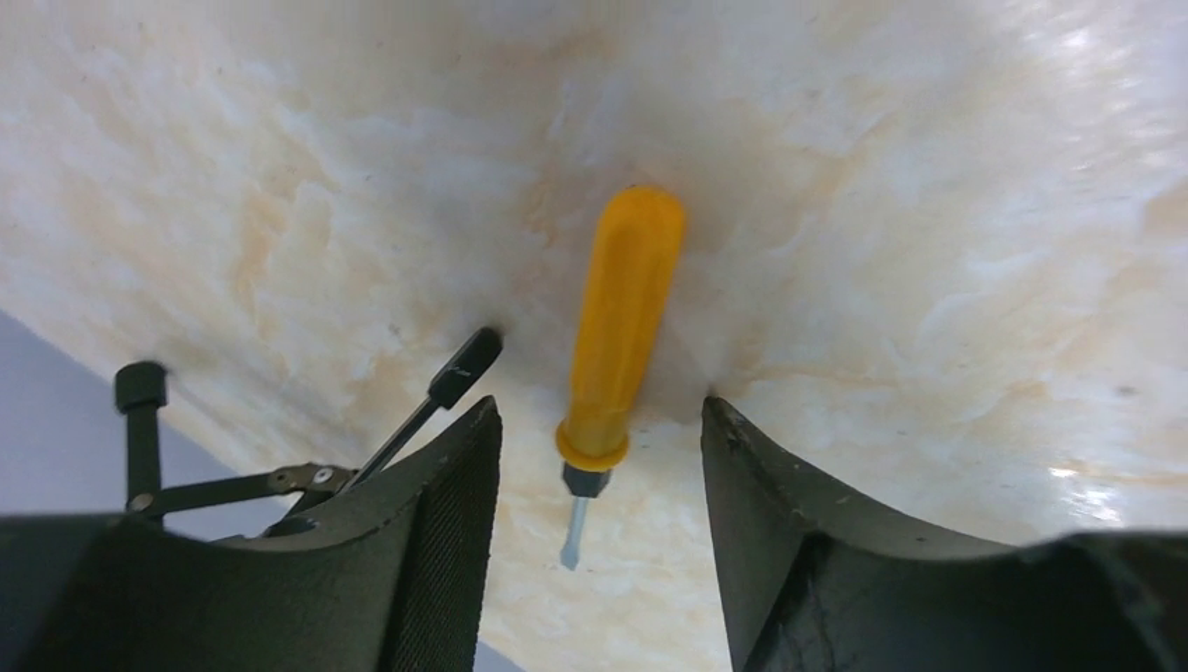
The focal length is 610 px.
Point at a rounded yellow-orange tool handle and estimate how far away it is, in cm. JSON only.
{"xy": [640, 224], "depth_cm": 11.5}
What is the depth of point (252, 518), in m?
0.291
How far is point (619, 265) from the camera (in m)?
0.119
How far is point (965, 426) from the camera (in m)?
0.129
